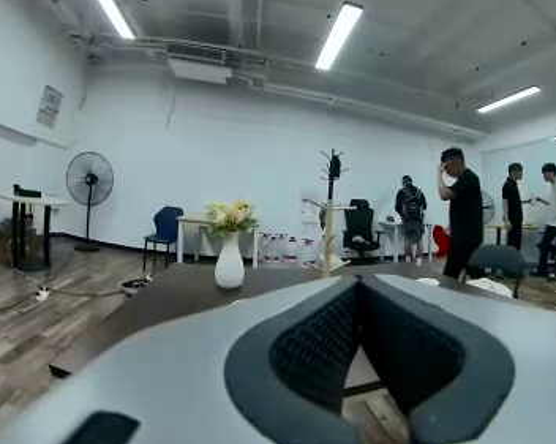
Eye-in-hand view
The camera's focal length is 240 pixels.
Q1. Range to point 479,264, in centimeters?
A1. ~135.5 cm

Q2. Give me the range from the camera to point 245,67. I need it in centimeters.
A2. ~312.0 cm

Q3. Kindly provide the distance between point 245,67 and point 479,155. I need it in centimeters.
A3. ~517.1 cm

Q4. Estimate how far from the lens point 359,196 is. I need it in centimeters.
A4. ~387.3 cm

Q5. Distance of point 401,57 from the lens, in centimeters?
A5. ~297.3 cm

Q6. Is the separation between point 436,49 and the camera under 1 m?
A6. Nope

